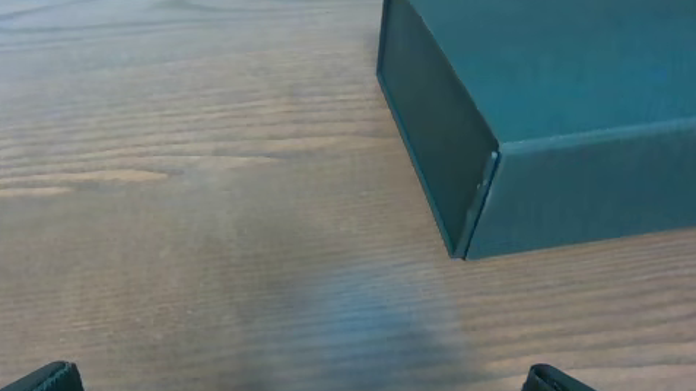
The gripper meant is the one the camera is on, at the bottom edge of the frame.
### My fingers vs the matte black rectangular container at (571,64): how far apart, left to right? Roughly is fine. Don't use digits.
Right: thirteen centimetres

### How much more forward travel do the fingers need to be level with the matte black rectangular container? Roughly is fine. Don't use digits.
Sixteen centimetres

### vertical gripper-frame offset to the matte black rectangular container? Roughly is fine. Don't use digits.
Up: four centimetres

